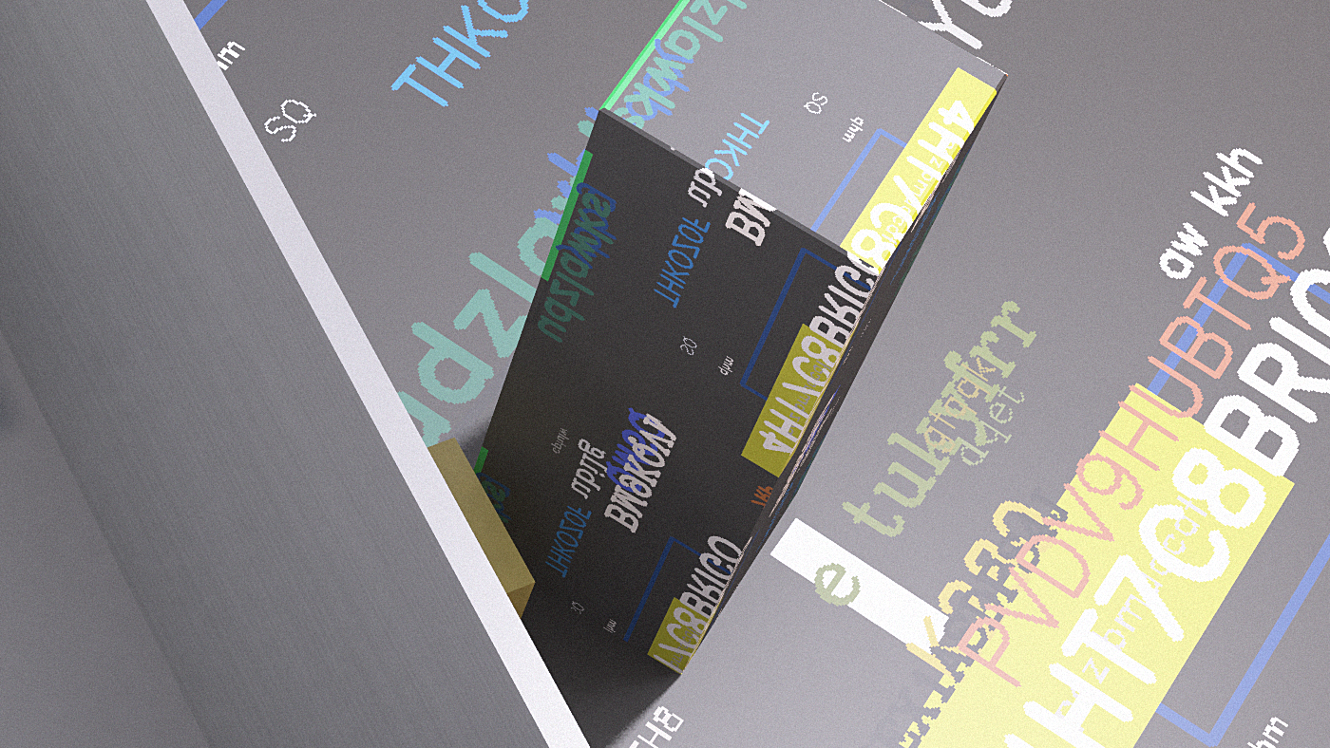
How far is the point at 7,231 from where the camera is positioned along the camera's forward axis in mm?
987

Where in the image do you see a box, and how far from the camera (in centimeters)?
(718, 297), 88.1 centimeters

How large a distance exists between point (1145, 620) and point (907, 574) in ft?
0.23

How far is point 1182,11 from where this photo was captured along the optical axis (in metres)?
1.18

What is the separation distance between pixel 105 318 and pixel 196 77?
13.0cm

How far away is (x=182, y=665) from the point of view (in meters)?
0.97

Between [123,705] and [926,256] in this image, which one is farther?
[926,256]

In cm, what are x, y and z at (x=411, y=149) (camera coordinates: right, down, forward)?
(-7.4, -6.5, 108.9)

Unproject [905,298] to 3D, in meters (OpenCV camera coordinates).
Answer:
(0.071, -0.022, 1.099)

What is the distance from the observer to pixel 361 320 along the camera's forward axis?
1.06 m

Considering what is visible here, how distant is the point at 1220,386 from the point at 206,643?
329mm

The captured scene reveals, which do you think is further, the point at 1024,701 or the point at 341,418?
the point at 1024,701

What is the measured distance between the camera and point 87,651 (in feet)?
3.22

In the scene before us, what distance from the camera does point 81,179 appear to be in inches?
35.96

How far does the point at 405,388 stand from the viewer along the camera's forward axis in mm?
1047

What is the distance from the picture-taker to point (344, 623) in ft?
2.77

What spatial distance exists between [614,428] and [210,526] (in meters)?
0.11
